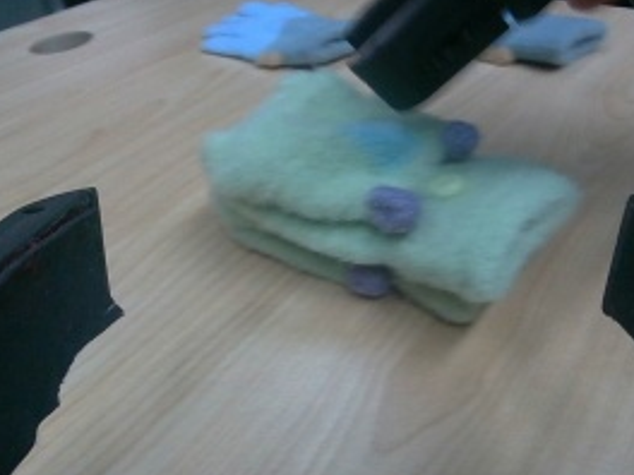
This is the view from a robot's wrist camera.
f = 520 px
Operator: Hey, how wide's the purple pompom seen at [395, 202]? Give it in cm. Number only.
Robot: 1.4
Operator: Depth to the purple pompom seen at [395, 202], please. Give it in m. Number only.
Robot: 0.150
